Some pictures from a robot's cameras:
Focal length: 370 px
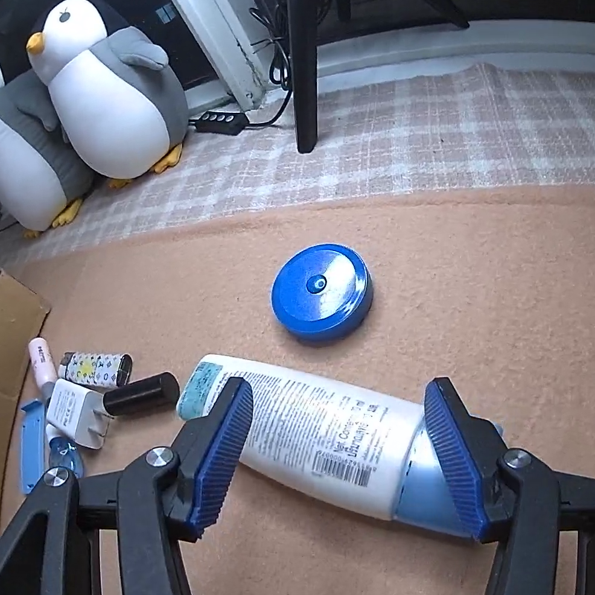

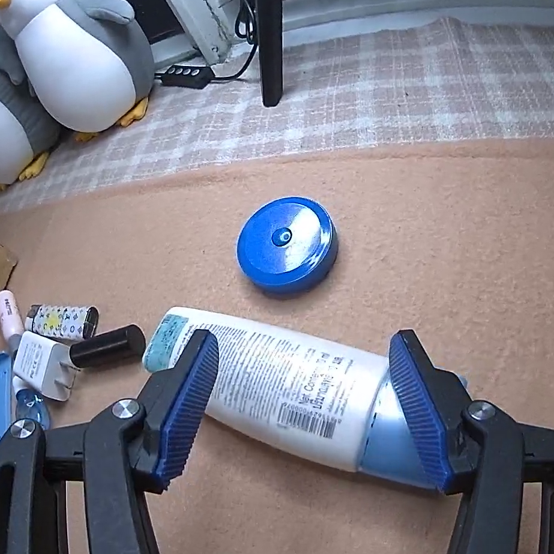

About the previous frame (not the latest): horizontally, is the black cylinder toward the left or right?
Left
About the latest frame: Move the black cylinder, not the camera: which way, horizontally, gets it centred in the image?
Right
